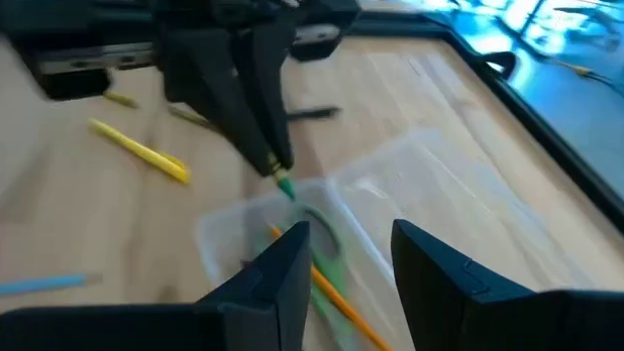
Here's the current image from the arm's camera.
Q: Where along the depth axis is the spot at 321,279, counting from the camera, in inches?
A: 10.6 inches
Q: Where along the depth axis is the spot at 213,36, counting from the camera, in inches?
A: 6.4 inches
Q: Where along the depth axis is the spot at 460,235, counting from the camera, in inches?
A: 13.2 inches
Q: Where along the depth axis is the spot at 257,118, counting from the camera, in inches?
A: 7.4 inches
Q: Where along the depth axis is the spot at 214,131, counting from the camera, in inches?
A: 15.4 inches
